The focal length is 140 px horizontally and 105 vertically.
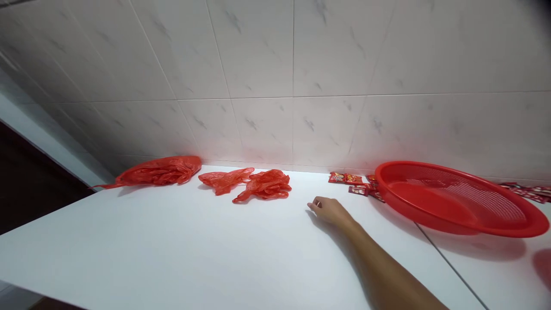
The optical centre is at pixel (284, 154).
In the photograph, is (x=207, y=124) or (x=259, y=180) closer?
(x=259, y=180)

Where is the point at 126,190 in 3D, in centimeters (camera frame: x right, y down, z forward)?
(-69.4, 21.0, 59.6)

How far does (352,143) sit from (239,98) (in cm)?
52.0

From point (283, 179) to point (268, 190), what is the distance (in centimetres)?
10.8

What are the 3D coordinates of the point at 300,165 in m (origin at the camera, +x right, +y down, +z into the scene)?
(0.084, 0.070, 0.692)

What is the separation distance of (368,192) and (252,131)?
0.60 meters

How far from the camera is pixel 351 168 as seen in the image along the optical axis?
2.191ft

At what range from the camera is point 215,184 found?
56.7 centimetres

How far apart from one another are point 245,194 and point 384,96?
654mm

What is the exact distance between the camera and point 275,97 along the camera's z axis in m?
0.51

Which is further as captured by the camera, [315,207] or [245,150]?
[245,150]

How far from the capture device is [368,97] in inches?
18.04

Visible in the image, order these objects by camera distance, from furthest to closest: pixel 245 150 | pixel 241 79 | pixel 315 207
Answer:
pixel 245 150 → pixel 241 79 → pixel 315 207

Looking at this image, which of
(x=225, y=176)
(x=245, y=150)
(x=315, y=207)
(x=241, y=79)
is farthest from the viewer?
(x=245, y=150)

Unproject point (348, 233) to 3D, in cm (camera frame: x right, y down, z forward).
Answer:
(15.3, 24.8, 32.4)

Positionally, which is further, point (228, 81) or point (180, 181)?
point (180, 181)

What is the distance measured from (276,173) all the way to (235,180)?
185 mm

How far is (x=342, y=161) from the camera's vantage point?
25.36 inches

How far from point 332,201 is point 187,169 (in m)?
0.68

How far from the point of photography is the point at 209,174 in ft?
1.97

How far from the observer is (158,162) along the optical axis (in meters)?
0.69

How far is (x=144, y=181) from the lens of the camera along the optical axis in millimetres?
643

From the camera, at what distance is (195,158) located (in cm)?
75.6
